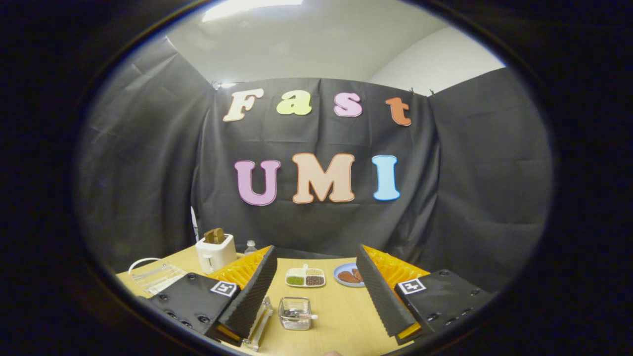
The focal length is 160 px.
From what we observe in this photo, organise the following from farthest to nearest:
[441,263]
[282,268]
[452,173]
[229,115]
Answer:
[229,115] → [452,173] → [441,263] → [282,268]

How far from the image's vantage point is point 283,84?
1.058 metres

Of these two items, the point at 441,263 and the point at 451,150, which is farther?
the point at 451,150

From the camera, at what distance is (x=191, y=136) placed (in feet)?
2.935

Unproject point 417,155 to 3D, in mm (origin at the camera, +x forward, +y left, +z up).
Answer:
(967, -690, 237)

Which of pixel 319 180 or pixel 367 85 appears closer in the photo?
pixel 319 180

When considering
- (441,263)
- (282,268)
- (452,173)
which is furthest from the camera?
(452,173)

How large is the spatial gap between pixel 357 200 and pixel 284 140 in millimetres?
615

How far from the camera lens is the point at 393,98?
106.4 centimetres

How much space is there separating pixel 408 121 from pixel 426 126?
0.519ft

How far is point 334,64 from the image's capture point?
2058 mm

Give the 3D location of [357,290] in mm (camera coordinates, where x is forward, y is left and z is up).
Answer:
(459, -141, -447)

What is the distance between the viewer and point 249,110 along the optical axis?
1012 mm

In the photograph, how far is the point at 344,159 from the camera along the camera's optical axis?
94.5 centimetres

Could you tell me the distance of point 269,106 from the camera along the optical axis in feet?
3.335

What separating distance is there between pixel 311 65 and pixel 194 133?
7.611ft

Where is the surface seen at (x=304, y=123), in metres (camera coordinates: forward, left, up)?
(0.990, 0.092, 0.455)

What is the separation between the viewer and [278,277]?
1.798 ft

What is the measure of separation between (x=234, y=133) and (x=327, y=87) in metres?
0.808

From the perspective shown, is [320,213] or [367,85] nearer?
[320,213]

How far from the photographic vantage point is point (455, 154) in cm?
82.3

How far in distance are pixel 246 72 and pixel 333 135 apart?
7.382 feet

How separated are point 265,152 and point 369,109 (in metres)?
0.803
